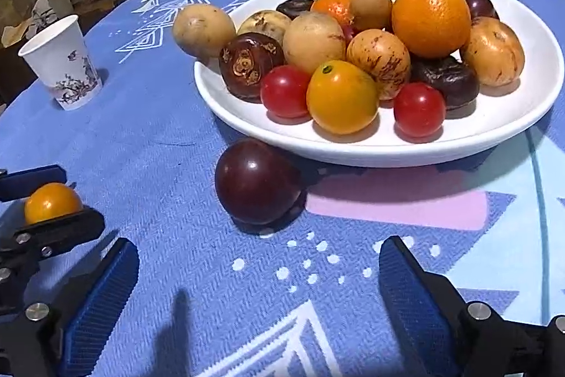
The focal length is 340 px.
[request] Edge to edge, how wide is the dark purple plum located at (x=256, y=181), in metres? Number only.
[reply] 0.037
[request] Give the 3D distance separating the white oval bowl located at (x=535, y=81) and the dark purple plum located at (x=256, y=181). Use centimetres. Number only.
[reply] 17.7
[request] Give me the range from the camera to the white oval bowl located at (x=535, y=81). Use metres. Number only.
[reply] 0.154
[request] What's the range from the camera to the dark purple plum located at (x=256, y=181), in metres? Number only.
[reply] 0.145
